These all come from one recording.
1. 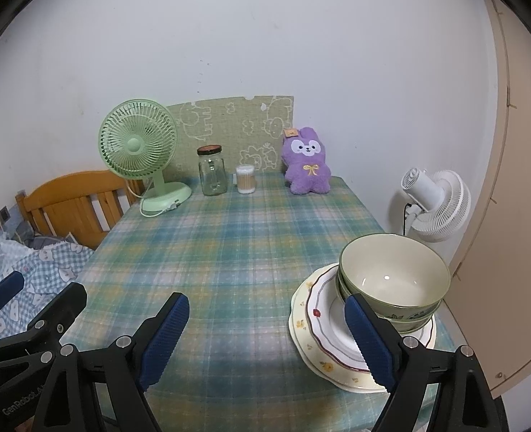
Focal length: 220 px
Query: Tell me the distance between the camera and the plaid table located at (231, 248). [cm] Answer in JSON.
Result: {"estimate_cm": 43.1}
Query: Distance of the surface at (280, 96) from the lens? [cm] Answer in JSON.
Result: {"estimate_cm": 62.9}
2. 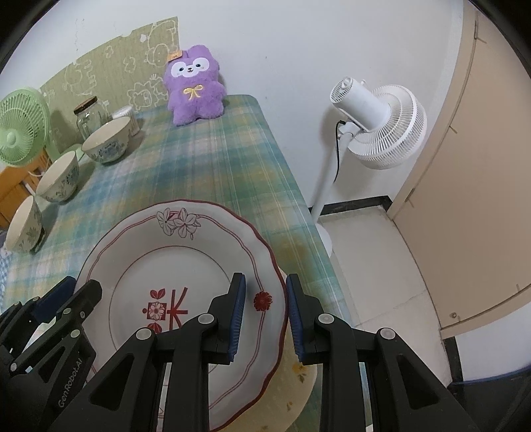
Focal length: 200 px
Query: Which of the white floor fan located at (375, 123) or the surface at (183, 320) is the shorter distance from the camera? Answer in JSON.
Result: {"estimate": "surface at (183, 320)"}
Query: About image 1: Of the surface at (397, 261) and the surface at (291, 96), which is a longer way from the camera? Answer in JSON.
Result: {"estimate": "surface at (291, 96)"}
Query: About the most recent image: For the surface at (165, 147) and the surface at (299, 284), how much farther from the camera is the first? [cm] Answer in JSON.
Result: {"estimate_cm": 23.9}
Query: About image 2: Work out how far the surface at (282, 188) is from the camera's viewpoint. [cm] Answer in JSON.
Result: {"estimate_cm": 27.4}
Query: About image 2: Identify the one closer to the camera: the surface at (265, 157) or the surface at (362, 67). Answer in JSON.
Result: {"estimate": "surface at (265, 157)"}
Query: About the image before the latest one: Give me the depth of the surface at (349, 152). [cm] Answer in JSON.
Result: {"estimate_cm": 72.7}
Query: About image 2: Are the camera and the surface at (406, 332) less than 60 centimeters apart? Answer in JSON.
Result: {"estimate": false}
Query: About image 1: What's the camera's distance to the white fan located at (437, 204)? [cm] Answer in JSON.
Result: {"estimate_cm": 59.8}
